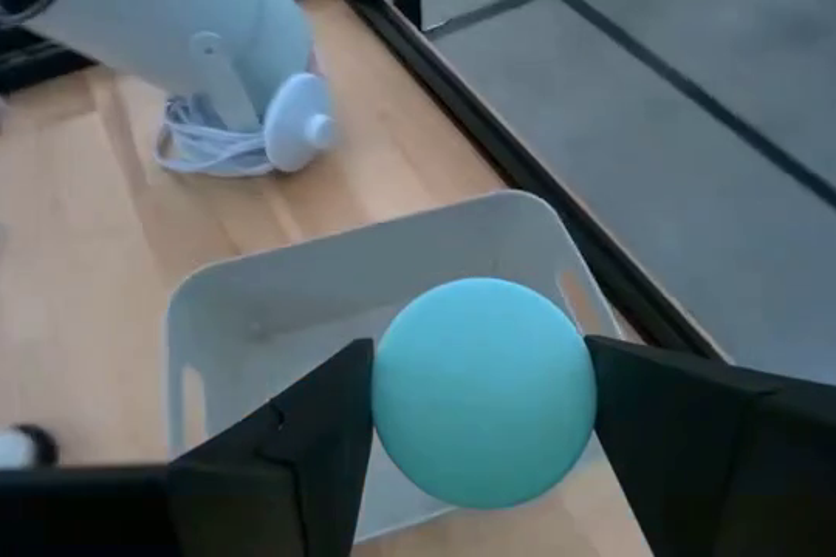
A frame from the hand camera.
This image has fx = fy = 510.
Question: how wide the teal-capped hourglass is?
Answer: I'd put it at 42 mm.

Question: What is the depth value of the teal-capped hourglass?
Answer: The camera is 95 mm from the teal-capped hourglass.

